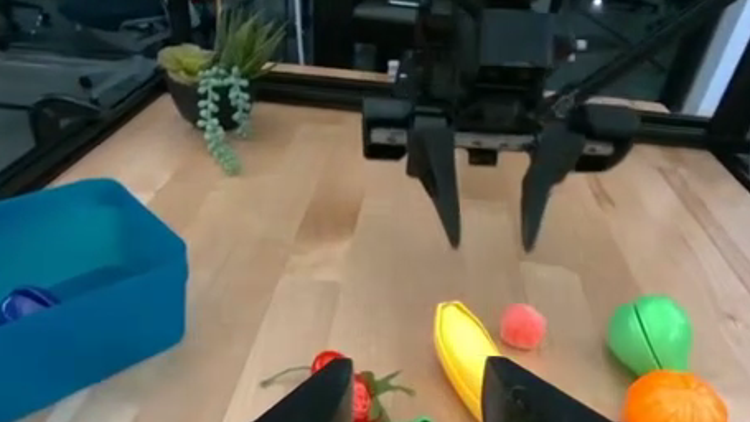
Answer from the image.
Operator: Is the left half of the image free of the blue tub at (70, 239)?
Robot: No
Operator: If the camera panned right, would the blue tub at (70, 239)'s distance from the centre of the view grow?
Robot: Yes
